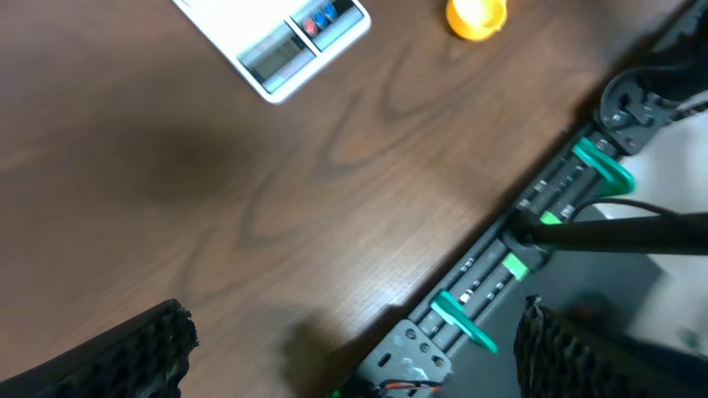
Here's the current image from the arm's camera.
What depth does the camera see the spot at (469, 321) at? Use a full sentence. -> The distance from the camera to the spot at (469, 321) is 14.0 inches.
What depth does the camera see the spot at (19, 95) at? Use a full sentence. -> The distance from the camera to the spot at (19, 95) is 14.6 inches.
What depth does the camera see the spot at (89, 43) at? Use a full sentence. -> The distance from the camera to the spot at (89, 43) is 15.1 inches.
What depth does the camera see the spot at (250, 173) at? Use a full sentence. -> The distance from the camera to the spot at (250, 173) is 15.0 inches.
